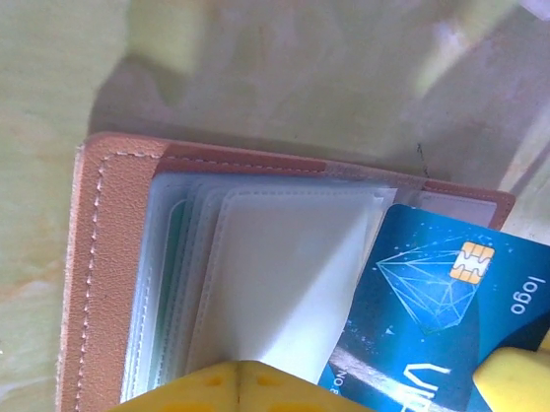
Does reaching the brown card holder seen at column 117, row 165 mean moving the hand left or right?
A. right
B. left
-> B
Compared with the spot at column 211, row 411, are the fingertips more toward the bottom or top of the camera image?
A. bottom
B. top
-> B
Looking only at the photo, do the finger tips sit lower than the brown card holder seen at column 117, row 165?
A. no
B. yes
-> B
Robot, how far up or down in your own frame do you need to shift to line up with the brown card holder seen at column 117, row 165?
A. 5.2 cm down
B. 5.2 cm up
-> B
